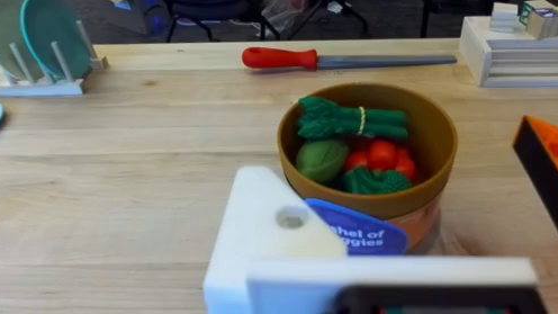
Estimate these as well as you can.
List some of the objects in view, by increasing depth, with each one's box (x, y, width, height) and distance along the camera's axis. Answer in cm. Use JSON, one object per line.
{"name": "green toy avocado", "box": [296, 140, 53, 43], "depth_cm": 31.5}
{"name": "green toy broccoli", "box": [343, 167, 69, 28], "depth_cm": 31.8}
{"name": "red toy tomato", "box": [344, 140, 72, 41], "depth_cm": 33.7}
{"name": "brown bowl", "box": [278, 83, 180, 143], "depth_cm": 34.8}

